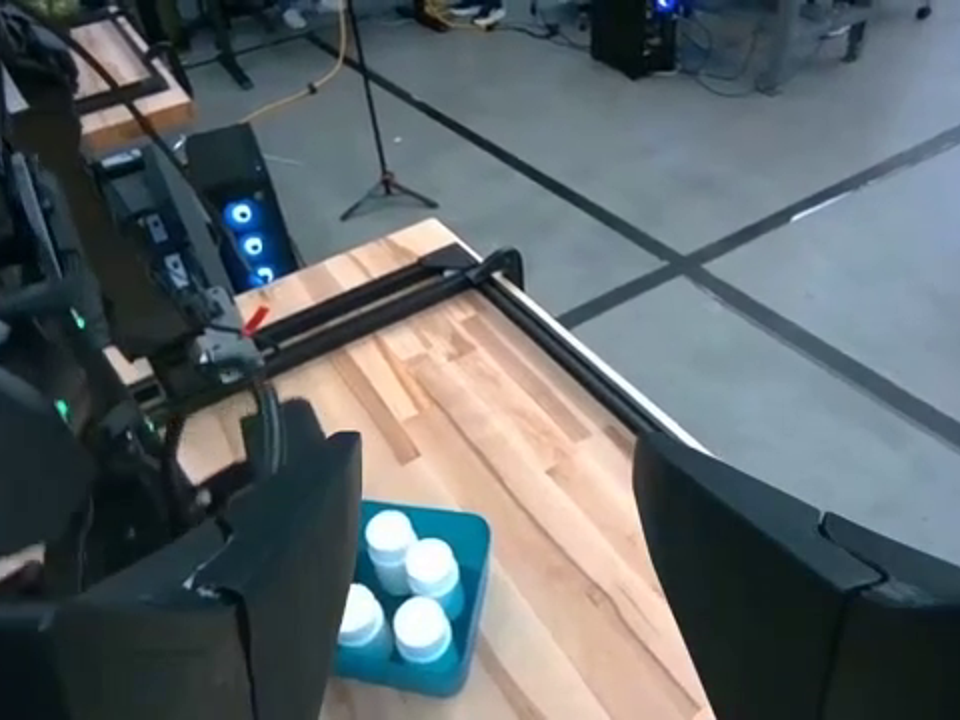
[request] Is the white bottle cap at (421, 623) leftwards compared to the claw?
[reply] Yes
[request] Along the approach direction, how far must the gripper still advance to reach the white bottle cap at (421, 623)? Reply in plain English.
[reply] Close to 26.1 cm.
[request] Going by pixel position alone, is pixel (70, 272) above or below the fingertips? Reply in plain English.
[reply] In the camera image, pixel (70, 272) is above the fingertips.
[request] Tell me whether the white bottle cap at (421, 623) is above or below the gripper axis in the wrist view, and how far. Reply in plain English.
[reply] Just 27.6 cm down.
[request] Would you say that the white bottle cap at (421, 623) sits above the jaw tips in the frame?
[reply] No.
